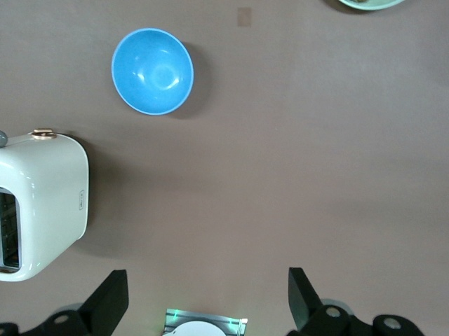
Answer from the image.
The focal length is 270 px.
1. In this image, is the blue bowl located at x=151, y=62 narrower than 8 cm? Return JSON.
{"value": false}
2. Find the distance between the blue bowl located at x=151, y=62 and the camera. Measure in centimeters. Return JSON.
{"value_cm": 47.4}
